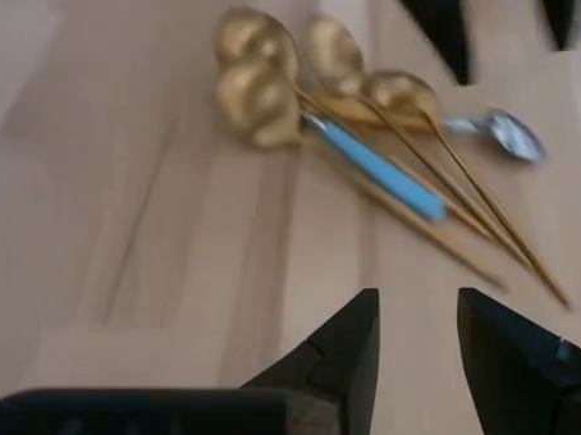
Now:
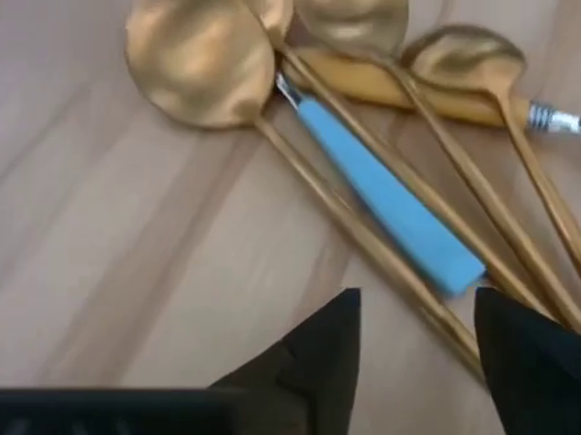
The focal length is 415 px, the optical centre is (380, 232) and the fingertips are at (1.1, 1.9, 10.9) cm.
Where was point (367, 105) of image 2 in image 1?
[359, 125]
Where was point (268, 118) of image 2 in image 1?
[303, 137]
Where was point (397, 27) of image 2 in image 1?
[360, 74]
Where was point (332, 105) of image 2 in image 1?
[341, 126]
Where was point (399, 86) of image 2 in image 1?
[374, 111]
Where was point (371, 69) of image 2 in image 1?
[355, 102]
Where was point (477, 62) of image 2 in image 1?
[412, 94]
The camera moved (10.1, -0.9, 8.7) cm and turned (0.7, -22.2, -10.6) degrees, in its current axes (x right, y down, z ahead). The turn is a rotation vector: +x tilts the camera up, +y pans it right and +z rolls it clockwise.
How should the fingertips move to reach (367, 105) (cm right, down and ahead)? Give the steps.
In image 1: (359, 125)
Lens distortion: small
With the camera's turn undone = (359, 125) rotated by (-0.7, 22.2, 10.6) degrees = (546, 137)
Parallax in x = 546 − 367 = 179 px
Pixels from centre = 546 − 380 = 166 px
Depth = (focal length × move right − pixels from centre × move ahead) / parallax = (415 × 10.1 − 166 × 8.7) / 179 = (4191.5 − 1444.2) / 179 = 2747.3 / 179 = 15.3 cm
Right of the camera = (x − centre x) × depth / focal length = (367 − 380) × 15.3 / 415 = -0.5 cm
Down from the camera = (y − centre y) × depth / focal length = (105 − 232) × 15.3 / 415 = -4.7 cm
Offset = (right, down, depth) − fingertips = (-0.5, -4.7, 15.3) − (1.1, 1.9, 10.9) = (-1.6, -6.6, 4.4) cm
Between the fingers? no
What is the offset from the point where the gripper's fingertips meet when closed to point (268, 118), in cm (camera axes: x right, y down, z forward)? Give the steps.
In image 1: (303, 137)
Lens distortion: small
With the camera's turn undone = (303, 137) rotated by (-0.7, 22.2, 10.6) degrees = (484, 144)
Parallax in x = 484 − 268 = 216 px
Pixels from centre = 484 − 380 = 104 px
Depth = (focal length × move right − pixels from centre × move ahead) / parallax = (415 × 10.1 − 104 × 8.7) / 216 = (4191.5 − 904.8) / 216 = 3286.7 / 216 = 15.2 cm
Right of the camera = (x − centre x) × depth / focal length = (268 − 380) × 15.2 / 415 = -4.1 cm
Down from the camera = (y − centre y) × depth / focal length = (118 − 232) × 15.2 / 415 = -4.2 cm
Offset = (right, down, depth) − fingertips = (-4.1, -4.2, 15.2) − (1.1, 1.9, 10.9) = (-5.2, -6.1, 4.3) cm
Between the fingers? no
